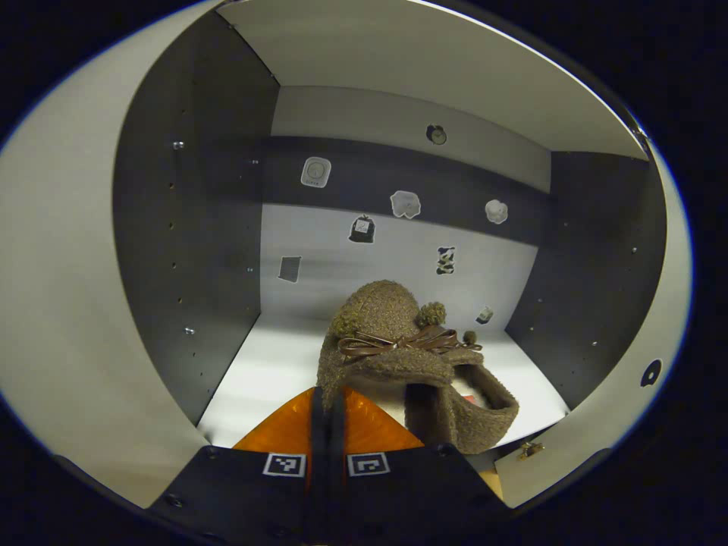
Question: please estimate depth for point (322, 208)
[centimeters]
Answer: Somewhere near 34 cm.

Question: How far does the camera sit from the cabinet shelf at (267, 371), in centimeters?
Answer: 28 cm from the camera.

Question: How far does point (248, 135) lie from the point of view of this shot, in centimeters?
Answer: Around 21 cm.

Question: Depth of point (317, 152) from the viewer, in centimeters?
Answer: Close to 30 cm.

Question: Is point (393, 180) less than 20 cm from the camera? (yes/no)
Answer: No

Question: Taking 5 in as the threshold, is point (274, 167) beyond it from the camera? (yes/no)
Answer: Yes

